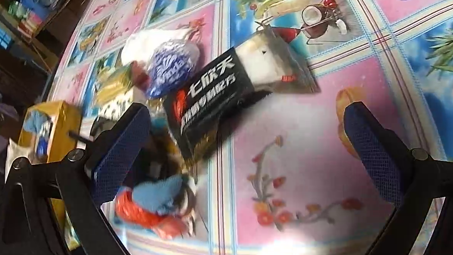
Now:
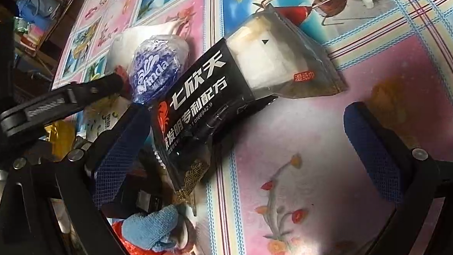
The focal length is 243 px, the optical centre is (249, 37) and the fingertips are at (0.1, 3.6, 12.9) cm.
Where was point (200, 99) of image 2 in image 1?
[214, 89]
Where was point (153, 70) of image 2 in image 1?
[171, 66]
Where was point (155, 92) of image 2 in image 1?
[171, 85]
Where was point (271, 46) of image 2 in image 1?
[268, 56]
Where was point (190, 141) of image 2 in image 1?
[203, 120]
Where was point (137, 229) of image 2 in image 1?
[147, 192]
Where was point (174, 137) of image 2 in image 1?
[190, 116]
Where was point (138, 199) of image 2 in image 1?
[149, 168]
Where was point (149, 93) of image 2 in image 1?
[166, 85]
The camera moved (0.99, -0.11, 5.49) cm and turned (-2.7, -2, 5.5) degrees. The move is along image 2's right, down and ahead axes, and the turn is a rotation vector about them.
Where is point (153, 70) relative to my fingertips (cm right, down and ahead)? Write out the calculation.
In image 1: (171, 66)
Lens distortion: too large to triangulate
Depth by eye ≈ 17.8 cm
Right of the camera ≈ -7.5 cm
Down from the camera ≈ 2.5 cm
Offset = (right, down, depth) − fingertips = (-7.5, 2.5, 17.8) − (0.1, 3.6, 12.9) = (-7.6, -1.1, 4.9) cm
Between the fingers? no
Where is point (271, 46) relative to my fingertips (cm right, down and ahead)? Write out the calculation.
In image 1: (268, 56)
Lens distortion: small
Without the rotation = (268, 56) rotated by (2.7, 2, -5.5) degrees = (278, 42)
Shift in x = 278 − 271 = 7 px, too small to triangulate
Depth by eye ≈ 12.4 cm
Right of the camera = (x − centre x) × depth / focal length = (271 − 249) × 12.4 / 243 = 1.1 cm
Down from the camera = (y − centre y) × depth / focal length = (46 − 37) × 12.4 / 243 = 0.5 cm
Offset = (right, down, depth) − fingertips = (1.1, 0.5, 12.4) − (0.1, 3.6, 12.9) = (1.0, -3.1, -0.5) cm
Between the fingers? no
